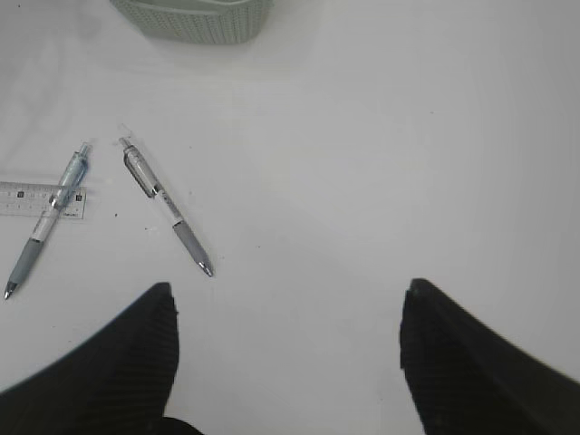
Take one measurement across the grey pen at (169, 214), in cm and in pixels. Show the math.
Real size ≈ 15.0 cm
Opposite edges: (120, 139), (211, 276)
Size in the image = √((211 − 120)² + (276 − 139)²) = 164 px
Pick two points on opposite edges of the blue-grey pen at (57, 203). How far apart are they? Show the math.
Real size ≈ 15.1 cm
Opposite edges: (5, 299), (89, 145)
Size in the image = √((89 − 5)² + (299 − 145)²) = 175 px
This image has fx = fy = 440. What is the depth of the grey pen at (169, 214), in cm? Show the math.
Distance from the camera = focal length × real size ÷ size in the image = 440 × 15.0 ÷ 164 = 40.2 cm
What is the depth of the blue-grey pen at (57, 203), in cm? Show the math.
Distance from the camera = focal length × real size ÷ size in the image = 440 × 15.1 ÷ 175 = 38.0 cm
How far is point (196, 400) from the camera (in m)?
0.383
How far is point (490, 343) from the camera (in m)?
0.086
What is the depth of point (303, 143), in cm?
41.6
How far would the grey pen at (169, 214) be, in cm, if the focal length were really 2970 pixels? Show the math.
Distance from the camera = focal length × real size ÷ size in the image = 2970 × 15.0 ÷ 164 = 271.6 cm
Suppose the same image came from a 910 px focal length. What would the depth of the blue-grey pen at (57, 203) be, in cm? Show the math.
Distance from the camera = focal length × real size ÷ size in the image = 910 × 15.1 ÷ 175 = 78.5 cm
